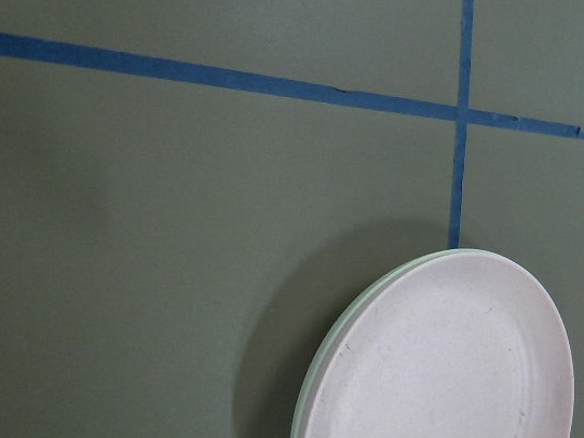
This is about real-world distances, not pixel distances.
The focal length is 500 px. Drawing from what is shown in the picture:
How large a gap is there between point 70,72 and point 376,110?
0.173 meters

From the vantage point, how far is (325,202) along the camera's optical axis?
30.0 cm

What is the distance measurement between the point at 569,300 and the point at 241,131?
12.10 inches

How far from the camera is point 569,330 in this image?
408 mm

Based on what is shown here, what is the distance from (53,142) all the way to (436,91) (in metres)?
0.233

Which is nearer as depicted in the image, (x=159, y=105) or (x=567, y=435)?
(x=159, y=105)

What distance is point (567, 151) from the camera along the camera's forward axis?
0.391 metres

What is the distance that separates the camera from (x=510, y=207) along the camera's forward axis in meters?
0.368

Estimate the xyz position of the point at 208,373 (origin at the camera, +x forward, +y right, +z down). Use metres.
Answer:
(0.276, -0.045, 0.085)

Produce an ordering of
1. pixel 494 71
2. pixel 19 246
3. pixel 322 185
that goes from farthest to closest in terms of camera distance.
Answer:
pixel 494 71 → pixel 322 185 → pixel 19 246

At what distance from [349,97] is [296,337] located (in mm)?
147

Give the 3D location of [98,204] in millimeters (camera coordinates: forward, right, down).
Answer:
(245, -94, -7)

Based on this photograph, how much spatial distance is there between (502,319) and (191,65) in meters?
0.262

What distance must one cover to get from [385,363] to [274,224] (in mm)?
111

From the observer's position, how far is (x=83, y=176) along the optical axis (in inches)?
9.49

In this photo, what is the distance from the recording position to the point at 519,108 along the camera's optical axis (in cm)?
36.5

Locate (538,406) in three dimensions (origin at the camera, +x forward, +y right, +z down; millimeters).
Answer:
(365, 180, 137)

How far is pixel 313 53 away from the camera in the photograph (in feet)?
0.947

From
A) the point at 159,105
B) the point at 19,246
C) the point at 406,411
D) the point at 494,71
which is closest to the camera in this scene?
the point at 19,246

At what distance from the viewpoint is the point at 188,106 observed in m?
0.260

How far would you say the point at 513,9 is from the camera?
1.163ft

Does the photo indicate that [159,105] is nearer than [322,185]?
Yes
